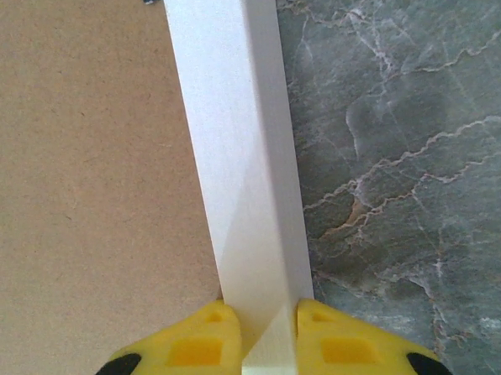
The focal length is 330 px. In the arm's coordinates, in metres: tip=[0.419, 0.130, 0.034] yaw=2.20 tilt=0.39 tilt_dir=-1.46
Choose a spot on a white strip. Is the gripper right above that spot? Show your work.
White strip: at (224, 35)
Going straight down, the gripper lands at: (273, 317)
Gap right in the image ~ -0.011 m
Gap up in the image ~ 0.073 m
Image right, in the arm's axes = (cos(yaw), sin(yaw)) = (cos(2.20), sin(2.20)) = (-0.589, 0.808)
Image up, in the arm's axes = (-sin(yaw), cos(yaw)) = (-0.808, -0.589)
Move = gap right * image right + gap up * image up = -0.011 * (-0.589, 0.808) + 0.073 * (-0.808, -0.589) = (-0.053, -0.052) m
Target = tip + move = (0.419, 0.130) + (-0.053, -0.052) = (0.366, 0.078) m
Distance to move = sqrt((-0.053)**2 + (-0.052)**2) = 0.074 m
Lined up (within 0.02 m)? 0.074 >= 0.02, so no
